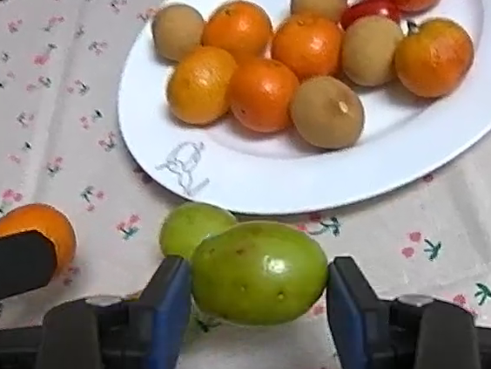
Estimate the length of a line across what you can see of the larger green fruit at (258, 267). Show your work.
Physical span ≈ 2.4 cm
Opposite edges: (258, 222), (258, 324)
Span in the image = 324 − 222 = 102 px
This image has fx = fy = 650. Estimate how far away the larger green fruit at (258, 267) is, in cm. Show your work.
Distance from the camera = focal length × physical span / span in the image = 650 × 2.4 / 102 = 15.3 cm
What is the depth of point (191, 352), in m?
0.21
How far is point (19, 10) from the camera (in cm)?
46.0
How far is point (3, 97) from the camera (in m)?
0.39
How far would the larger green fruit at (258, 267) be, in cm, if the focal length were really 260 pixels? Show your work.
Distance from the camera = focal length × physical span / span in the image = 260 × 2.4 / 102 = 6.1 cm
